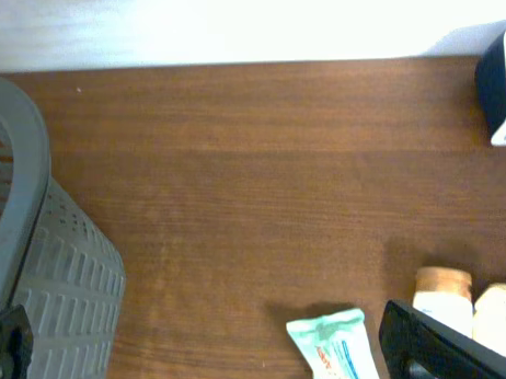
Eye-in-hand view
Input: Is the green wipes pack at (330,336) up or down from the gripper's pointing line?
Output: You'd move down.
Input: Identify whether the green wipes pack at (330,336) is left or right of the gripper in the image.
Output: Right, that's it.
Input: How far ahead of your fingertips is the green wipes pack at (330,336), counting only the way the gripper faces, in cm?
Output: About 19.1cm, forward only.
